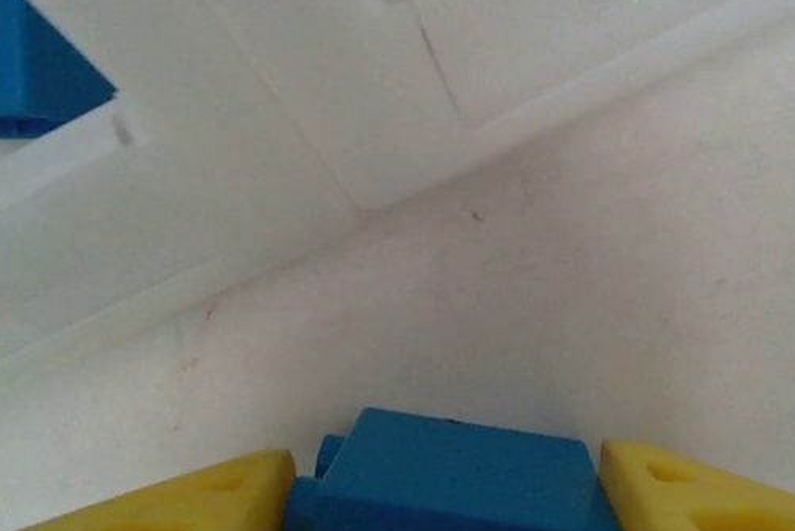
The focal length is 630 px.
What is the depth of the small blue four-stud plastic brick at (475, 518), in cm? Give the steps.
True span ≈ 4.3 cm
Opposite edges: (284, 518), (614, 518)
Span in pixels = 614 - 284 = 330 px
Distance from the camera = focal length · true span / span in pixels = 630 · 4.3 / 330 = 8.2 cm
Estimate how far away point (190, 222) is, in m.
0.069
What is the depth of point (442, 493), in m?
0.080
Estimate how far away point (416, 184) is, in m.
0.073
